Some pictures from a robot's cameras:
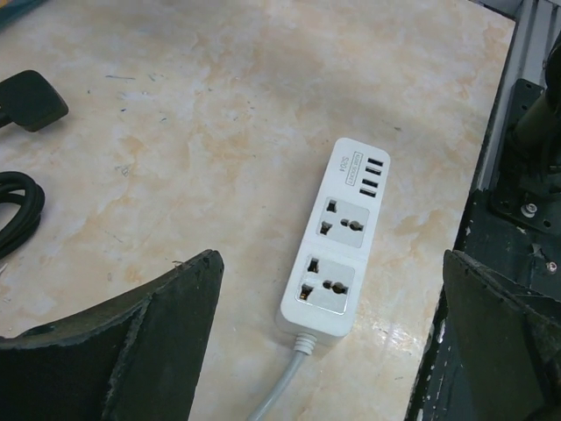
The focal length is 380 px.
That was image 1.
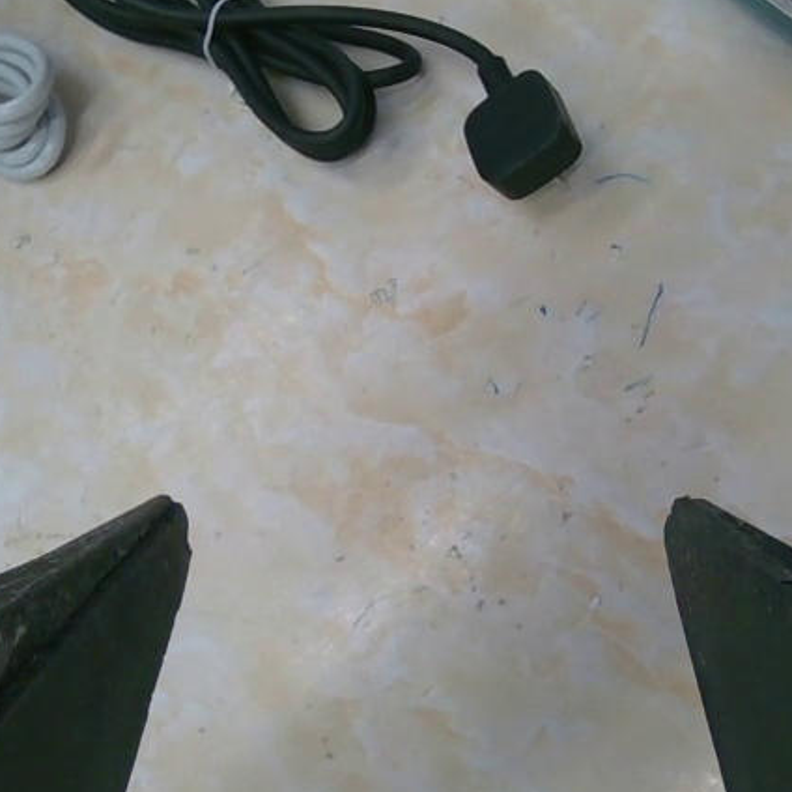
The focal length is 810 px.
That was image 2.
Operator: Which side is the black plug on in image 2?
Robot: right
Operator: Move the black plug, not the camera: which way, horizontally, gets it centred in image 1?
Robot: right
